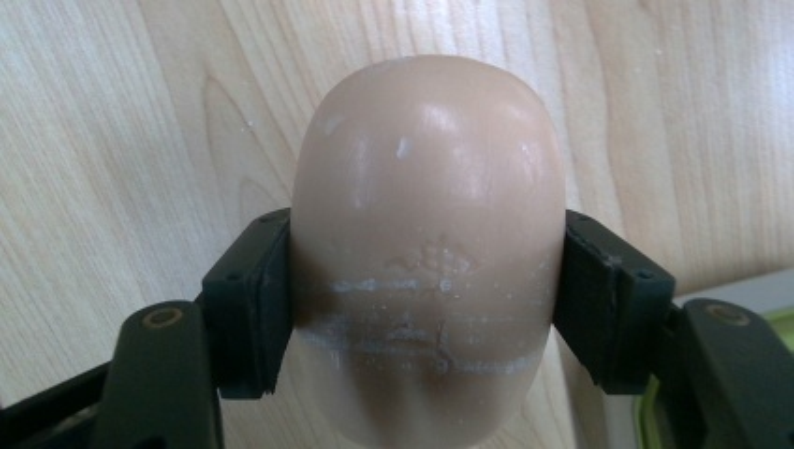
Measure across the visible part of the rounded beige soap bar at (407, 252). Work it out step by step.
Actual span ≈ 5.6 cm
Endpoints: (291, 252), (560, 252)
Span in pixels = 560 − 291 = 269 px
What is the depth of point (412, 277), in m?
0.076
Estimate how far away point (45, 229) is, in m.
0.125
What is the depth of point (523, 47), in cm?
12.1
